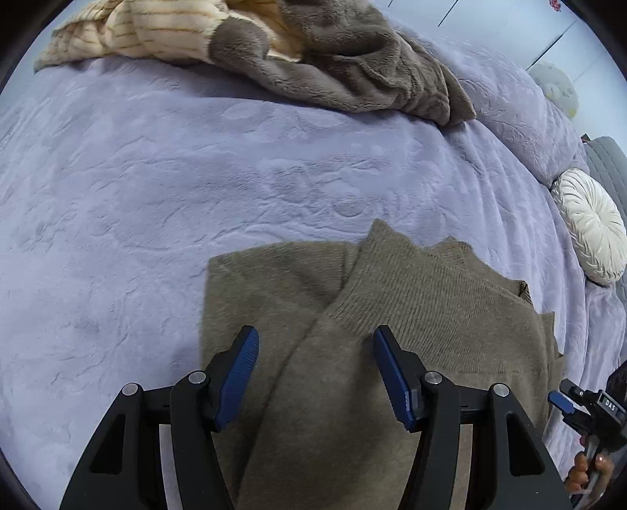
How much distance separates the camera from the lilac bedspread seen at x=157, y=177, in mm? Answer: 129 mm
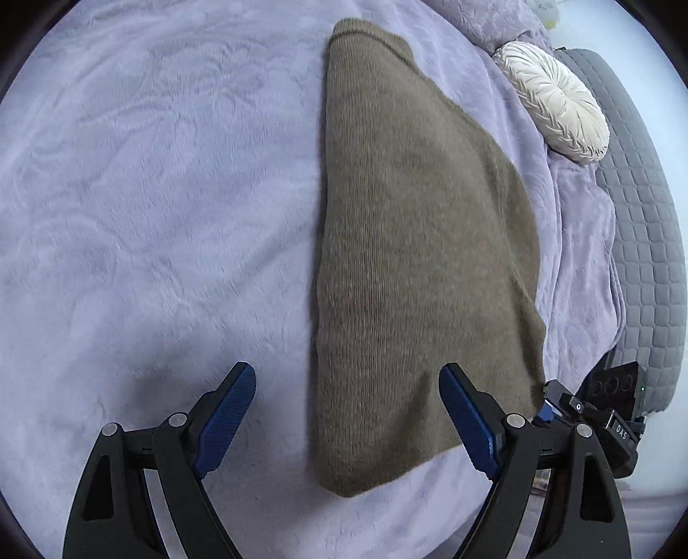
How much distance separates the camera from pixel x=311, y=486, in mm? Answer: 116 mm
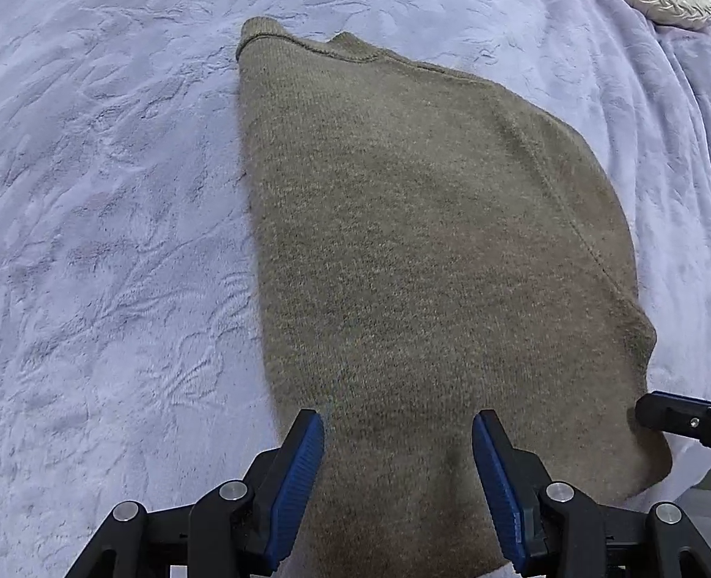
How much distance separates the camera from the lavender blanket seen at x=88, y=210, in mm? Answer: 148 mm
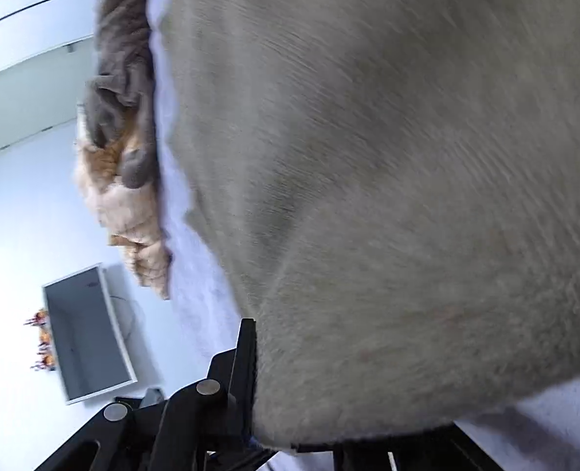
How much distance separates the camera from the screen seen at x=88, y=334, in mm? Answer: 1288 mm
